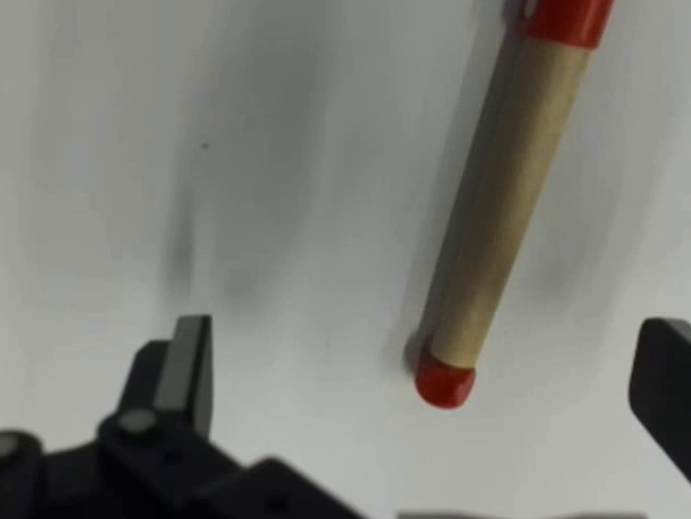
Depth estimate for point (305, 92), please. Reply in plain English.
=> From where the picture was taken, point (305, 92) is about 16.8 cm away.
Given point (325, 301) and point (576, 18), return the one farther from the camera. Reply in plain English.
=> Between point (576, 18) and point (325, 301), the one that lies farther from the camera is point (325, 301).
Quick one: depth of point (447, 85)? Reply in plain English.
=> The estimated depth of point (447, 85) from the camera is 17.2 cm.
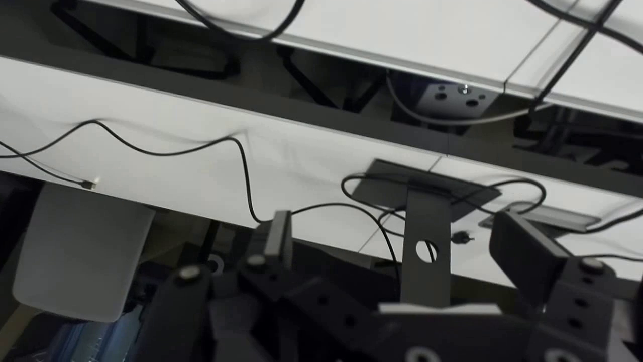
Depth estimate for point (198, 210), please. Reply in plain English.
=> From where the picture was taken, point (198, 210) is about 112.4 cm away.
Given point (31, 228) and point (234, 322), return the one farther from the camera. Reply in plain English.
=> Between point (234, 322) and point (31, 228), the one that lies farther from the camera is point (31, 228).
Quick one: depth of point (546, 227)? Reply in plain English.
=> The estimated depth of point (546, 227) from the camera is 73.3 cm.
